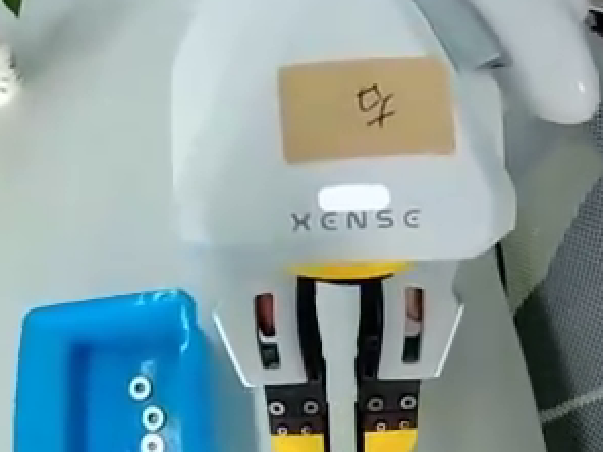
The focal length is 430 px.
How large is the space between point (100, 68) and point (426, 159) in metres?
0.532

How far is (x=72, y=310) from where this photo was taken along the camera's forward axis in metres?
0.235

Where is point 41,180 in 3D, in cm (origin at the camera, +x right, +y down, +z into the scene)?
(-25.8, -5.5, 37.2)

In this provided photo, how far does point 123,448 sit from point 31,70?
54.2 cm

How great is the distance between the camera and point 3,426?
0.239m

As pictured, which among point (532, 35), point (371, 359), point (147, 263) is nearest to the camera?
point (532, 35)

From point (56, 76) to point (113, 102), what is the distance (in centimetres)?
14.9

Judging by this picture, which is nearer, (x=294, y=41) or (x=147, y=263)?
(x=294, y=41)

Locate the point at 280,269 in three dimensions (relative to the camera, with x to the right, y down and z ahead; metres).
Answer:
(-0.007, 0.014, 0.136)

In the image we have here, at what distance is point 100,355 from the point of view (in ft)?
0.876

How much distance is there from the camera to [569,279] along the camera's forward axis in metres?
0.268

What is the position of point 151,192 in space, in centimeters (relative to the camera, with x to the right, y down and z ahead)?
(-12.6, -3.1, 34.8)

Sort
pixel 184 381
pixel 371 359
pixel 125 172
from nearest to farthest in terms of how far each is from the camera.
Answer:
pixel 371 359
pixel 184 381
pixel 125 172

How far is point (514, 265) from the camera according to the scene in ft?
1.028

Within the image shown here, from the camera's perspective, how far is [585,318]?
0.247 meters

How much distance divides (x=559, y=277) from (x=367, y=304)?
0.210m

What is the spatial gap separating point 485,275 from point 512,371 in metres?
0.072

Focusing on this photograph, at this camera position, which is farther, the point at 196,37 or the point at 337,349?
the point at 337,349

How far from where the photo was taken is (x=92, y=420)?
0.789 ft

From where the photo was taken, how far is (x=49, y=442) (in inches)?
8.46

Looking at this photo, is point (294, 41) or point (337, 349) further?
point (337, 349)

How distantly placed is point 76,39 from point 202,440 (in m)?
0.587

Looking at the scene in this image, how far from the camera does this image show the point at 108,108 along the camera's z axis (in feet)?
1.383
